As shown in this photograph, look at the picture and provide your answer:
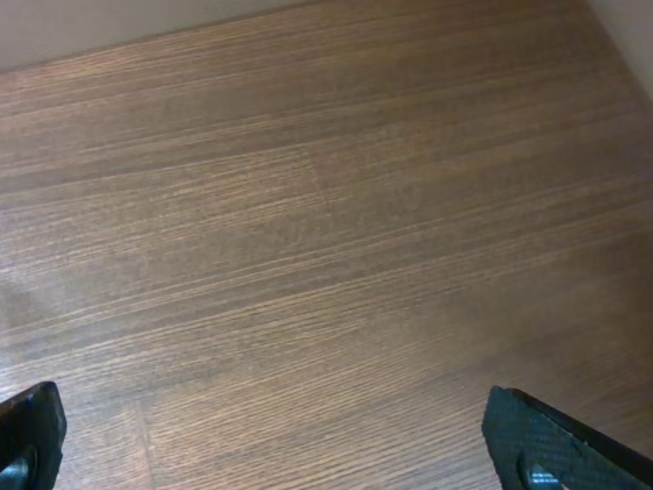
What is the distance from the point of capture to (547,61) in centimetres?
42.6

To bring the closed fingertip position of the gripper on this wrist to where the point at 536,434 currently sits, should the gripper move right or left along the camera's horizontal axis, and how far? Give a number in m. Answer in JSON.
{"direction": "right", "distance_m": 0.046}

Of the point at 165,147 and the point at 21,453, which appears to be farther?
the point at 165,147

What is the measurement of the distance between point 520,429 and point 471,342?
258 millimetres

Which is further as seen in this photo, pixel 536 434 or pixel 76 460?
pixel 76 460

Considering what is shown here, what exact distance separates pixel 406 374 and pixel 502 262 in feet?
0.390

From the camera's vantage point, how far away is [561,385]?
33.3cm

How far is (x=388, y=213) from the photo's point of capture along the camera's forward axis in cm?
35.4

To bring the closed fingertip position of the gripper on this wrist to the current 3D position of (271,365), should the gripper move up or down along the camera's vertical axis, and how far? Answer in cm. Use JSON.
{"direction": "down", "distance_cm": 4.9}

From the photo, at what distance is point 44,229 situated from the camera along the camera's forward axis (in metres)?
0.308

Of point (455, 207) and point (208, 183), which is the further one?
point (455, 207)

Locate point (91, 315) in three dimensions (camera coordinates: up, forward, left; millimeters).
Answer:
(-49, 296, 165)

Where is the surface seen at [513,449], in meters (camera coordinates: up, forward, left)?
(-0.040, 0.089, -0.036)

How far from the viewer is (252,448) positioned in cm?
28.7

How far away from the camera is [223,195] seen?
0.338 metres

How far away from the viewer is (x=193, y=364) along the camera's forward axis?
297mm

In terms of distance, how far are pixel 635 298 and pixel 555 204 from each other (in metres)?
0.092

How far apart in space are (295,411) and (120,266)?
6.39 inches

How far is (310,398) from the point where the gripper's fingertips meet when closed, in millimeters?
220

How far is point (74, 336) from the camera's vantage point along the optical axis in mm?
290

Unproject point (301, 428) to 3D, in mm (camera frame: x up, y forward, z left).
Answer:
(-123, 296, 17)

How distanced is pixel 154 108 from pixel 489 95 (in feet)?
0.953

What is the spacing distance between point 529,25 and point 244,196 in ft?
1.066

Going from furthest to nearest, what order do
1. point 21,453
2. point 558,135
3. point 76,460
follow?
point 558,135, point 76,460, point 21,453

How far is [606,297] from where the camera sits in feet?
1.182

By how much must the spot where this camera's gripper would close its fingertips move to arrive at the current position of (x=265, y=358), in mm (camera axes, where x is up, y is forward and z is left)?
(-45, 212, 34)

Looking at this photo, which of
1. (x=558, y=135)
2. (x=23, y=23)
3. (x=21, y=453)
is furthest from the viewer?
(x=558, y=135)
